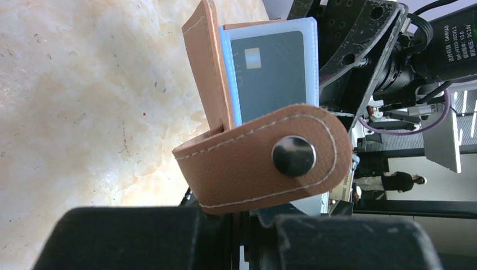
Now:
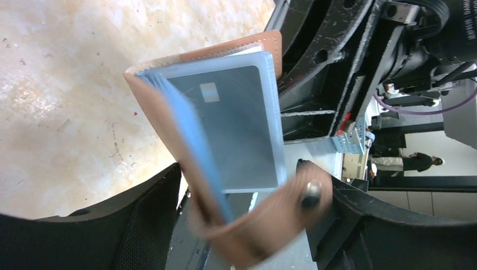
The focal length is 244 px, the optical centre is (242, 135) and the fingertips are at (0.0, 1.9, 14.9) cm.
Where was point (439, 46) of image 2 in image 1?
[424, 66]
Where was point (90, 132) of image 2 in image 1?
[103, 127]
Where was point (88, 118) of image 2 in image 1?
[102, 114]
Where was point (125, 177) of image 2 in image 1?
[131, 173]
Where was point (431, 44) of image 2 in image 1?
[418, 64]
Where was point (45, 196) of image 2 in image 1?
[57, 184]
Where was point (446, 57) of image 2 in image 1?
[430, 76]
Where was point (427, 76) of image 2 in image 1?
[413, 94]
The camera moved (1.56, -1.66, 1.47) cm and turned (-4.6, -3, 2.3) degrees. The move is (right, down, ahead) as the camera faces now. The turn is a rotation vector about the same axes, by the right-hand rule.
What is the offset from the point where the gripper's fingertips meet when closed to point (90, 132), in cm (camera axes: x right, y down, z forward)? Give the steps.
Same point in image 1: (103, 127)
Lens distortion: small
Without the rotation = (103, 127) rotated by (4.6, 3, -2.3) degrees = (118, 113)
Parallax in x = 118 - 90 = 28 px
Pixels from centre = 118 - 242 = -124 px
Depth = (focal length * move right - pixels from centre * move ahead) / parallax = (244 * 1.56 - (-124) * 1.47) / 28 = (380.64 - (-182.28)) / 28 = 562.92 / 28 = 20.1 cm
Right of the camera ≈ -12.7 cm
Down from the camera ≈ -0.2 cm
Offset = (right, down, depth) - fingertips = (-12.7, -0.2, 20.1) - (0.0, 1.9, 14.9) = (-12.7, -2.1, 5.2) cm
Would the fingertips close on that exact spot? no
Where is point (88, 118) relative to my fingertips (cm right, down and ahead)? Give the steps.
Same point in image 1: (102, 114)
Lens distortion: small
Without the rotation = (102, 114) rotated by (4.6, 3, -2.3) degrees = (116, 100)
Parallax in x = 116 - 88 = 28 px
Pixels from centre = 116 - 242 = -126 px
Depth = (focal length * move right - pixels from centre * move ahead) / parallax = (244 * 1.56 - (-126) * 1.47) / 28 = (380.64 - (-185.22)) / 28 = 565.86 / 28 = 20.2 cm
Right of the camera ≈ -12.9 cm
Down from the camera ≈ -1.4 cm
Offset = (right, down, depth) - fingertips = (-12.9, -1.4, 20.2) - (0.0, 1.9, 14.9) = (-12.9, -3.3, 5.3) cm
Would the fingertips close on that exact spot? no
